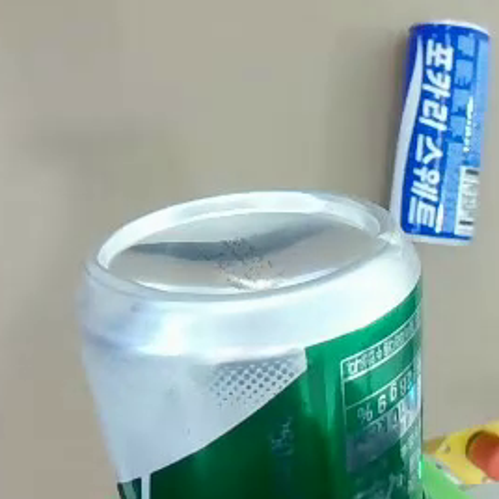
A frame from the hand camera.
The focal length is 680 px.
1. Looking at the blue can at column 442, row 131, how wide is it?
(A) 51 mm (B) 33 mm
(A) 51 mm
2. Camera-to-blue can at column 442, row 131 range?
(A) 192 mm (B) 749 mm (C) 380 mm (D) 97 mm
(C) 380 mm
